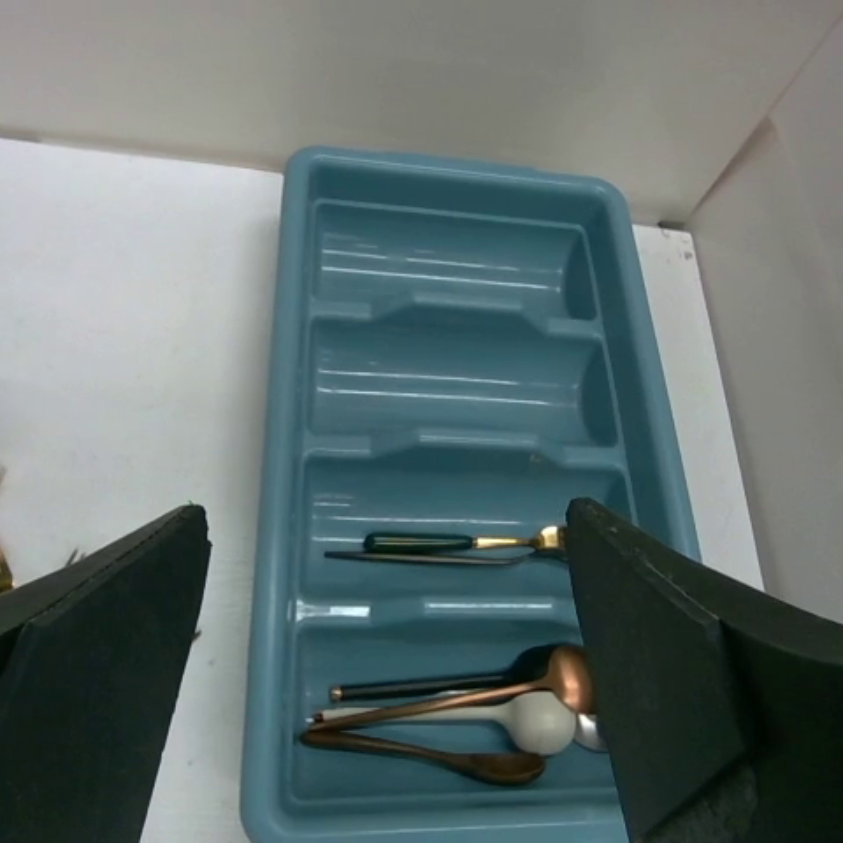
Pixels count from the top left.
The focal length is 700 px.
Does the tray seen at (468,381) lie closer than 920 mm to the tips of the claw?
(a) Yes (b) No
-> a
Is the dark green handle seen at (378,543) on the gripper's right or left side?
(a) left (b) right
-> a
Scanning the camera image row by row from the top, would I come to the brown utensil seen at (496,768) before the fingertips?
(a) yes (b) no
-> b
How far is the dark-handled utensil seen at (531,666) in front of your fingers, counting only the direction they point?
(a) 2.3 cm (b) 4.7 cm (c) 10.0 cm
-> c
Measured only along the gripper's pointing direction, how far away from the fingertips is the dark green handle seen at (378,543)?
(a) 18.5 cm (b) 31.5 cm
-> a
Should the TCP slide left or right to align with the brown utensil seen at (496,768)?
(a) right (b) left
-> a
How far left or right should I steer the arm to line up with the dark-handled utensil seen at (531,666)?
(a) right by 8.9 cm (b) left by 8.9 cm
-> a
